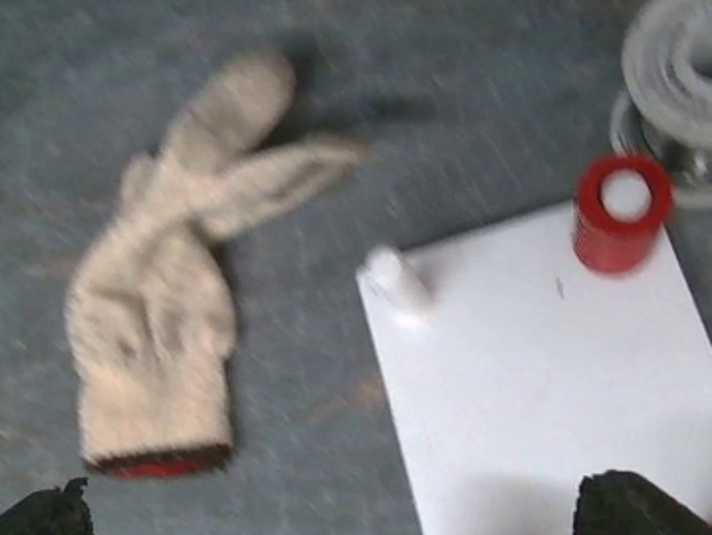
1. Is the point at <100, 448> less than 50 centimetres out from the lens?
Yep
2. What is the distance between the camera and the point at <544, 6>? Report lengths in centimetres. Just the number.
34.9
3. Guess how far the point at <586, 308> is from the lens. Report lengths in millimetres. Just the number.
299
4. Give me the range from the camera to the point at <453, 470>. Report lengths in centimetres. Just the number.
29.6
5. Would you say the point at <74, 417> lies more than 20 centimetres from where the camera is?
Yep
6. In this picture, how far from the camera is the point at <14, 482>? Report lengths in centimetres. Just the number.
34.7
